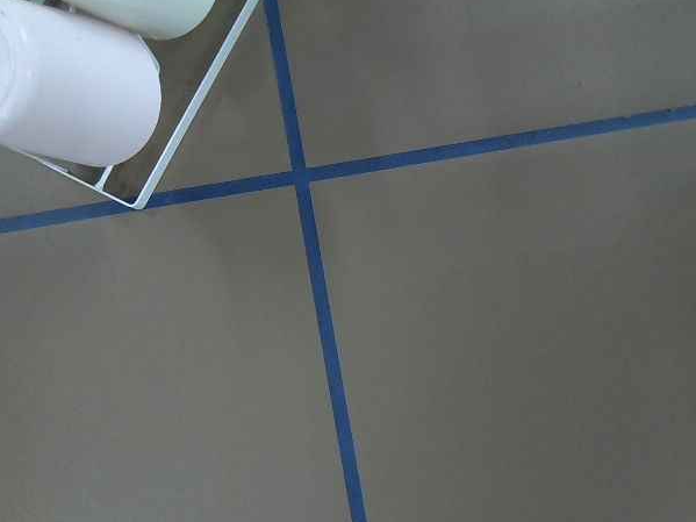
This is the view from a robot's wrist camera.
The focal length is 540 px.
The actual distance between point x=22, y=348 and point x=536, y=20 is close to seventeen inches.
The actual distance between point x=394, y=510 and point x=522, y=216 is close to nine inches.
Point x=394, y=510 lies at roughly fourteen inches from the camera.
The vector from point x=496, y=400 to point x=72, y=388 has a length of eleven inches.
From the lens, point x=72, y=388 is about fourteen inches away.
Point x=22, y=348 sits fourteen inches from the camera.
